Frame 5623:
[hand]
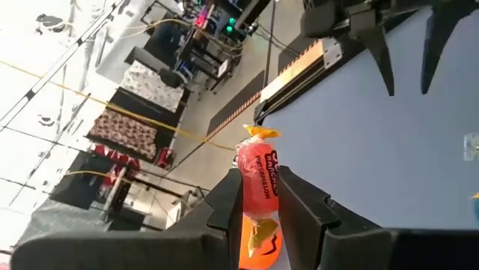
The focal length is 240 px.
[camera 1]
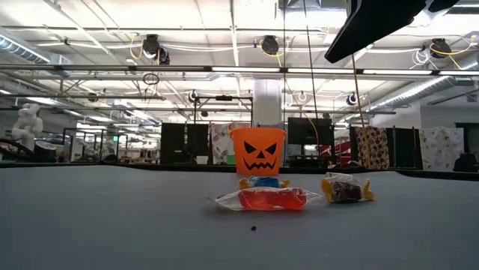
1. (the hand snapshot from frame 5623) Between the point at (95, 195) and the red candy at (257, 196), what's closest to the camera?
red candy at (257, 196)
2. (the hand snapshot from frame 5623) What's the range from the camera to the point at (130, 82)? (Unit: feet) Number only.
14.4
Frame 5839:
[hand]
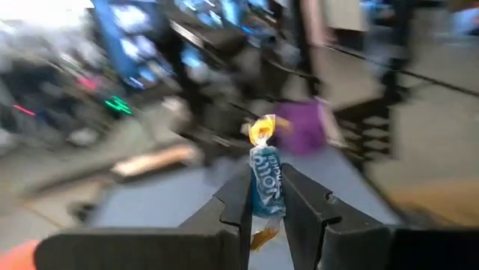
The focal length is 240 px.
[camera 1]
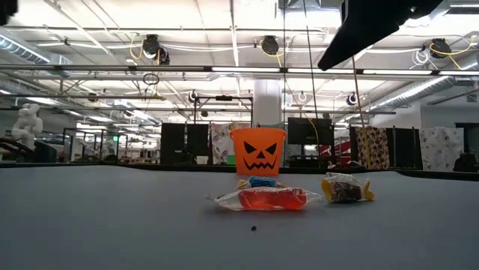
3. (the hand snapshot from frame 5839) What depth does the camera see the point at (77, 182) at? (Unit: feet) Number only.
10.3
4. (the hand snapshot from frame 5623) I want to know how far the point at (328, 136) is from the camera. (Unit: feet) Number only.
1.8
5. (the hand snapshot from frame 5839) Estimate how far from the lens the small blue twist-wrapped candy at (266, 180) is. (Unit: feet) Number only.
0.3
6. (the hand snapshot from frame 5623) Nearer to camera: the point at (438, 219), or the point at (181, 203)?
point at (438, 219)
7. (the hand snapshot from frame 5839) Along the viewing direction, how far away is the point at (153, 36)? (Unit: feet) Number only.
1.8
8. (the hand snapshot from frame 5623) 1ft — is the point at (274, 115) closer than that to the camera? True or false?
false
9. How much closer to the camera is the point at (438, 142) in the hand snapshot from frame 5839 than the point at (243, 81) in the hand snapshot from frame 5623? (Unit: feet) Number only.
7.9
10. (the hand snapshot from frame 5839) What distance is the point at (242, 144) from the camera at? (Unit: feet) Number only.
1.4
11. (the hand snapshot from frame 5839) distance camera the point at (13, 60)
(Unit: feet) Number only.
13.0
